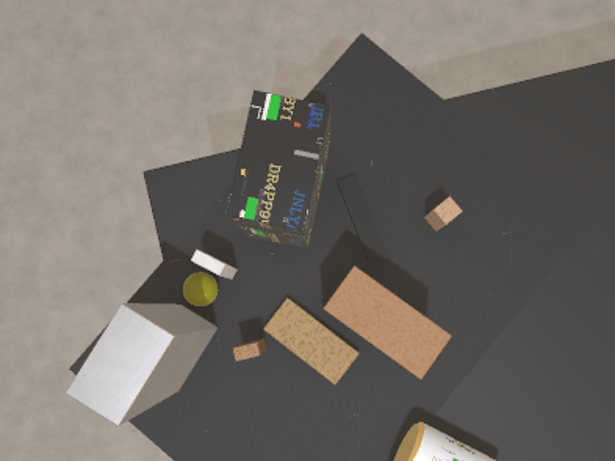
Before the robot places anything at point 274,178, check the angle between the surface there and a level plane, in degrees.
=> ~0 degrees
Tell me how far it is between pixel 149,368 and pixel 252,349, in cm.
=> ~15 centimeters
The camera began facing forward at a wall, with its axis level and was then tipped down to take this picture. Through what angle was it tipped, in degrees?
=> ~82 degrees
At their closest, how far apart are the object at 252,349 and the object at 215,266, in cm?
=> ~8 centimeters
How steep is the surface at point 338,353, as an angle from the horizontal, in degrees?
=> ~0 degrees
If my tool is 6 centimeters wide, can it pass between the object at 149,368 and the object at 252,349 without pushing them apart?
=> nope
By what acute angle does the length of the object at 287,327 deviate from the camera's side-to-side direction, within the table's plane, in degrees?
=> ~38 degrees
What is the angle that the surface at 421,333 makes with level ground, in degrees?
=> ~0 degrees
